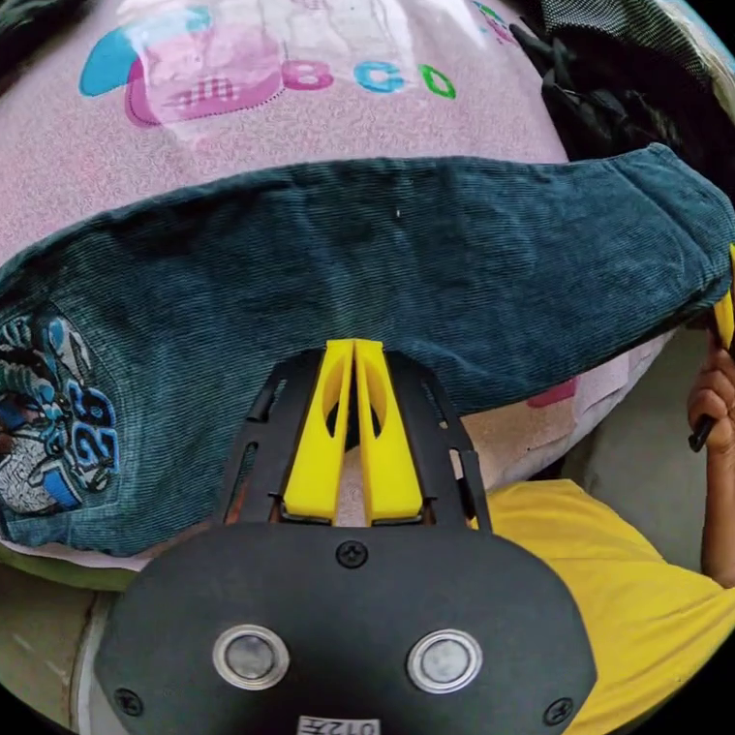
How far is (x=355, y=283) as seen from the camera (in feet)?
0.551

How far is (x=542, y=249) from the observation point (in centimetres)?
20.7

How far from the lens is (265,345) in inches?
6.17

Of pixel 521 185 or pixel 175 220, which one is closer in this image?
pixel 175 220

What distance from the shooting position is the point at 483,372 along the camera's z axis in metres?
0.194

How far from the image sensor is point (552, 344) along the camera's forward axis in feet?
0.687

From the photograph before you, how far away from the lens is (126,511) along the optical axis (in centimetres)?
12.2

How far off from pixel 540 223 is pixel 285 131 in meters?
0.232

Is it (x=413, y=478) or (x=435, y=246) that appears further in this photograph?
(x=435, y=246)

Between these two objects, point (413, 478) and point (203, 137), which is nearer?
point (413, 478)

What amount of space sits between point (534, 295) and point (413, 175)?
140 millimetres

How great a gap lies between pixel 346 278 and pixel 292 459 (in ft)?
0.407

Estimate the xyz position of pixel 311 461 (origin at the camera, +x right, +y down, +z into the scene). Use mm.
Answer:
(-15, 27, 74)

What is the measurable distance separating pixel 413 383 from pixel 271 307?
0.331 feet

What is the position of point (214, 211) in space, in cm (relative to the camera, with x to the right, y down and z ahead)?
(-8.8, -9.0, 12.6)

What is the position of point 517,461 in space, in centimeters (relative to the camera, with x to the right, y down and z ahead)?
(17.1, 10.7, 27.6)

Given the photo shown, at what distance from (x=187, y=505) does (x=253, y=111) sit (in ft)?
0.917

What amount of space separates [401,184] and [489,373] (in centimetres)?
14.9

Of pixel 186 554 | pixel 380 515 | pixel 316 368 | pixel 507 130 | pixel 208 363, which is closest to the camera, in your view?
pixel 186 554

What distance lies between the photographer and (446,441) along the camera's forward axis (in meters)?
0.082

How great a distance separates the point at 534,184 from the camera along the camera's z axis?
201 mm

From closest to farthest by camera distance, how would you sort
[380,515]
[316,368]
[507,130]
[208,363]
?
[380,515], [316,368], [208,363], [507,130]

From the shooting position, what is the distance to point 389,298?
17.5cm
